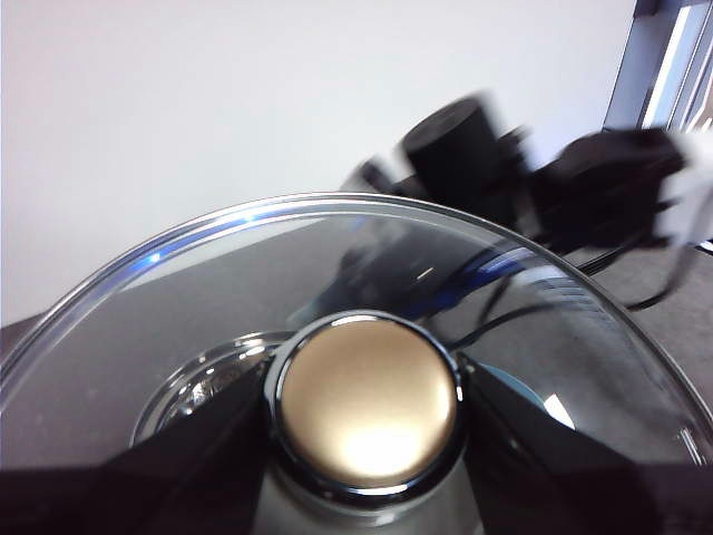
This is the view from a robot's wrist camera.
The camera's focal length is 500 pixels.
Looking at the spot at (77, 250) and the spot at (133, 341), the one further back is the spot at (77, 250).
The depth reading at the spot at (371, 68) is 39.0 inches.
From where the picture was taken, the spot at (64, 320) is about 6.5 inches away.
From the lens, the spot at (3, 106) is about 25.4 inches away.
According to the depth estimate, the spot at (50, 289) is 31.2 inches from the camera.
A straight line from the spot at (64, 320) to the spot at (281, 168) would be 32.6 inches long.
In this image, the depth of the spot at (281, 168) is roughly 38.0 inches.
